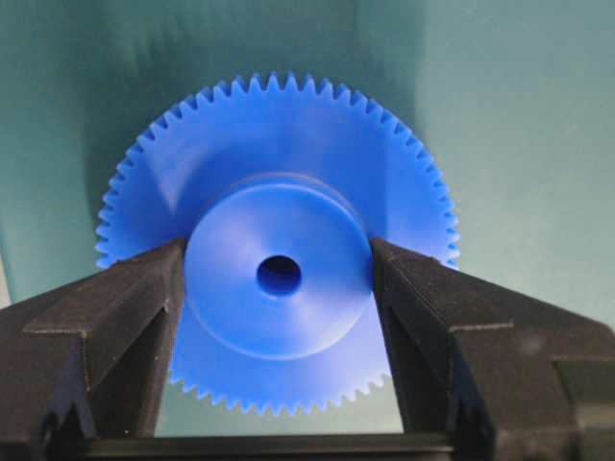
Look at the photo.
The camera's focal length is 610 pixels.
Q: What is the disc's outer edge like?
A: Lined with small, even teeth
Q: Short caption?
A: Gripper over a toothed plastic gear
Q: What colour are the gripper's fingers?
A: Black
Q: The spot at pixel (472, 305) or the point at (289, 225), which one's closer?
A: spot at pixel (472, 305)
